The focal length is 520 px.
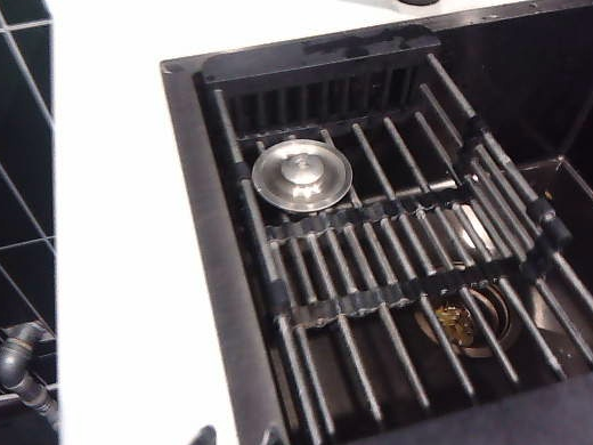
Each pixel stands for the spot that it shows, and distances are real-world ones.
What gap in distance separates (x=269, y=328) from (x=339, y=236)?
129 mm

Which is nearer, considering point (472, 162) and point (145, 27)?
point (472, 162)

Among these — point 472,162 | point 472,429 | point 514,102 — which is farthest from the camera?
point 514,102

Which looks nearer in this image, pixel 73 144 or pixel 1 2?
pixel 73 144

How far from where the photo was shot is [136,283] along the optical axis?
312mm

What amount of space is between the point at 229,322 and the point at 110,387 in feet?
0.23

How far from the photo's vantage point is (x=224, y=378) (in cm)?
27.3

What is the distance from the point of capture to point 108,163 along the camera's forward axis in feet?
1.24

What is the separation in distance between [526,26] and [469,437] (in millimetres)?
410

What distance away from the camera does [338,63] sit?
17.67 inches

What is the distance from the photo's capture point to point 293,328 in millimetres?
366

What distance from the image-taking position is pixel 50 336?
896 millimetres

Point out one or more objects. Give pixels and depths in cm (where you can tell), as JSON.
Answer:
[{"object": "drain", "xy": [464, 324]}, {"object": "round metal stopper", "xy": [302, 175], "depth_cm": 43.9}, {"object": "rack", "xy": [396, 272], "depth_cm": 41.0}]

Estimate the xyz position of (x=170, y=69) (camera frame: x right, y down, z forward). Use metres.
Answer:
(-0.108, -0.131, 0.446)

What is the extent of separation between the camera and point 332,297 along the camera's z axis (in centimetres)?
38.3

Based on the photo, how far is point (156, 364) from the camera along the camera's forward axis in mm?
279

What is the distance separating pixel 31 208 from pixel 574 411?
65.8cm

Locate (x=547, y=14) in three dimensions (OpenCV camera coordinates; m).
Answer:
(0.238, -0.197, 0.501)
